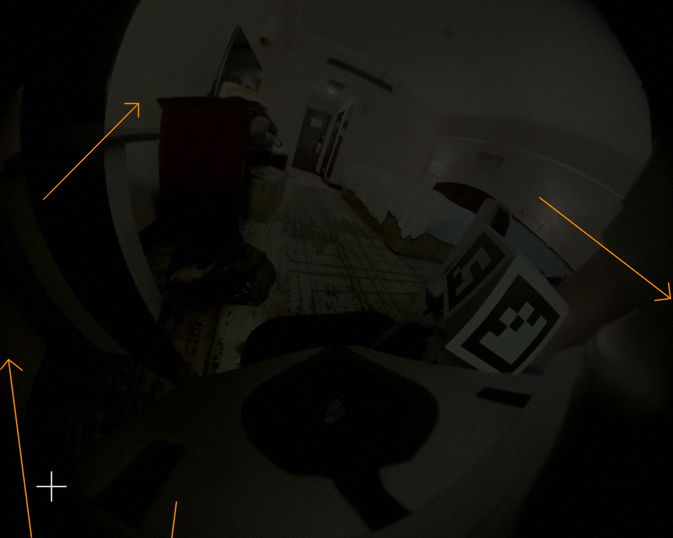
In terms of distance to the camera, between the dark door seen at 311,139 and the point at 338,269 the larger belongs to the dark door seen at 311,139.
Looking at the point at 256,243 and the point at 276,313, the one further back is the point at 256,243.
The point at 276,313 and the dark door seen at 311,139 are 494.1cm apart.
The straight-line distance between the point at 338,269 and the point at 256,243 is 50.3cm.
